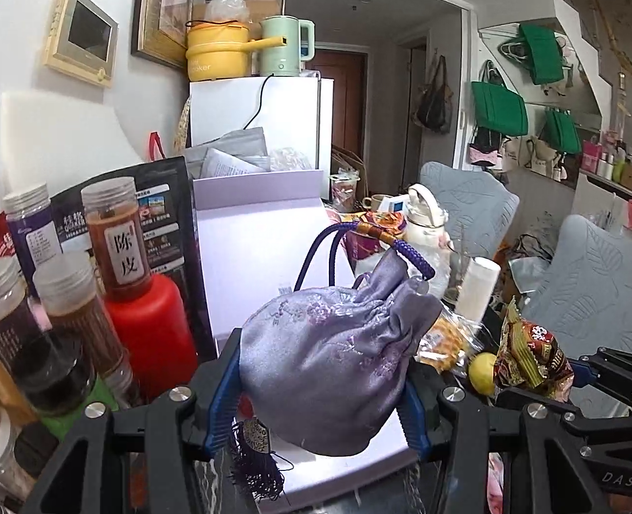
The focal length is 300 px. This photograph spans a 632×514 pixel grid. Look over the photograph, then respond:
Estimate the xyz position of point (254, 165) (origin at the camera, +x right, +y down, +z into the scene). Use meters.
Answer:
(-0.125, -0.185, 0.582)

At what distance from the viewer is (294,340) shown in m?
0.087

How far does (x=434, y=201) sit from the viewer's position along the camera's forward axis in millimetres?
548

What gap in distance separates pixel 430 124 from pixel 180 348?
7.569 ft

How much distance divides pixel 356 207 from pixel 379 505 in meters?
0.813

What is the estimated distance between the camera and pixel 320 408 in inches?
3.19

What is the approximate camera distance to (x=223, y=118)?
3.021 ft

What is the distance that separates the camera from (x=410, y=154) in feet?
9.563

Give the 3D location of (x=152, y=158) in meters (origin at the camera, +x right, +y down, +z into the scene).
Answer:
(-0.479, -0.289, 0.756)

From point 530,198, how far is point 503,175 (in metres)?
0.289

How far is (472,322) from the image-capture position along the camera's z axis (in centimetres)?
45.5

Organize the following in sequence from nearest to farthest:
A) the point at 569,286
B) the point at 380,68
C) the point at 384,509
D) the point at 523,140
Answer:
the point at 384,509
the point at 569,286
the point at 523,140
the point at 380,68

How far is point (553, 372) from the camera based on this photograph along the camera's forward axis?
0.122 metres

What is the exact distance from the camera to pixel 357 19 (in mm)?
2165

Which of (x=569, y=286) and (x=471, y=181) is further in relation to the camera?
(x=471, y=181)

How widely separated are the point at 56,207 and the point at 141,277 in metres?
0.153

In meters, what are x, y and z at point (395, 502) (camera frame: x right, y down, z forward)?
(0.083, 0.252, 0.224)

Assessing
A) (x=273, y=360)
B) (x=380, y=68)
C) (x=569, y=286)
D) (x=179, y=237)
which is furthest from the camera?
(x=380, y=68)

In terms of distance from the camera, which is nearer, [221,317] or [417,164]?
[221,317]

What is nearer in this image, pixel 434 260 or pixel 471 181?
pixel 434 260

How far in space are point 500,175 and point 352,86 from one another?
2467 millimetres

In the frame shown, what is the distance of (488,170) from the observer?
5.937 ft

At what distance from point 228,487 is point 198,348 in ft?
0.744
